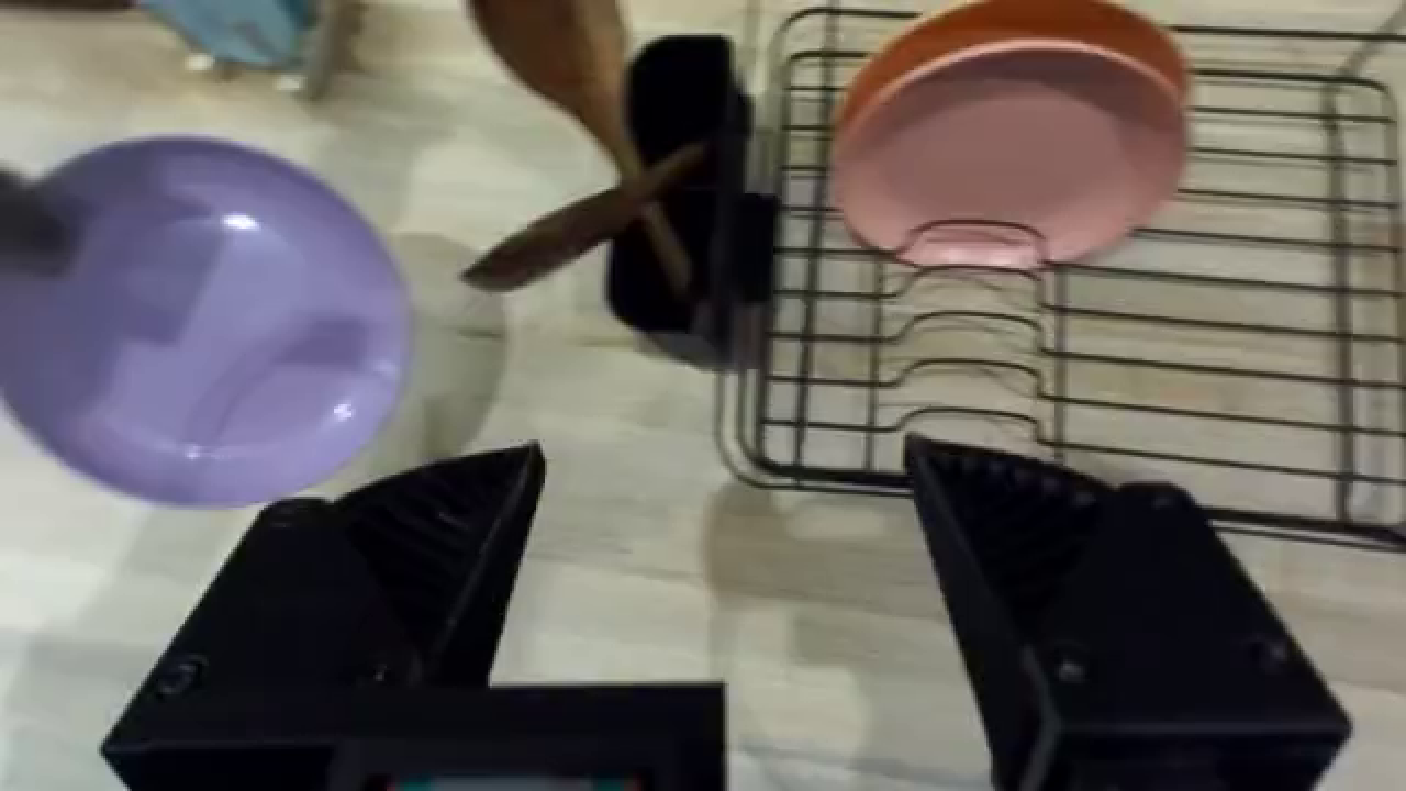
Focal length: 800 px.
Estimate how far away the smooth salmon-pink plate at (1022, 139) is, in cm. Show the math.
True size ≈ 17.4 cm
Edge pixels: (833, 153), (1185, 153)
Size in the image = 1185 - 833 = 352 px
Depth = focal length * true size / size in the image = 800 * 17.4 / 352 = 39.5 cm
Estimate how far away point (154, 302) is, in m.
0.380
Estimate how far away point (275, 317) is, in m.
0.403
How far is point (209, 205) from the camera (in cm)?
37.8
